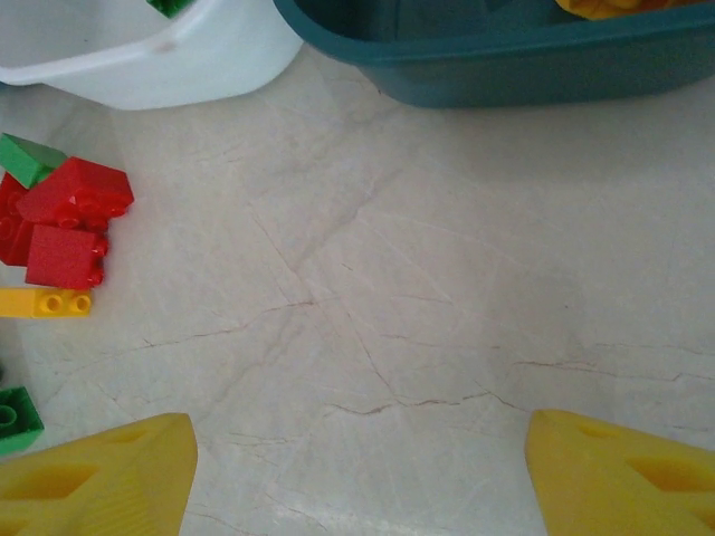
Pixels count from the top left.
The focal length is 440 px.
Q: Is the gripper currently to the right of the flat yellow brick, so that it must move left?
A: Yes.
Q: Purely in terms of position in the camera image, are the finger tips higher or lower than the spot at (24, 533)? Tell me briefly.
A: In the camera image, the finger tips appear higher than the spot at (24, 533).
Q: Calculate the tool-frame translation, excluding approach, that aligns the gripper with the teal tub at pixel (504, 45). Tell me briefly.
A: Go 3.5 cm right and 7.5 cm up.
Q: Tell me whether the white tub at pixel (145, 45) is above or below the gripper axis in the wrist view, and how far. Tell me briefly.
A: A correction of 7.6 cm up.
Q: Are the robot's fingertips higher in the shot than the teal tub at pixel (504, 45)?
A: No.
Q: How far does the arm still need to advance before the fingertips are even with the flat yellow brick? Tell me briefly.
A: Roughly 12.3 cm.
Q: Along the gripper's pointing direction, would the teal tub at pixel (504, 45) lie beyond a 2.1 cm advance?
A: Yes.
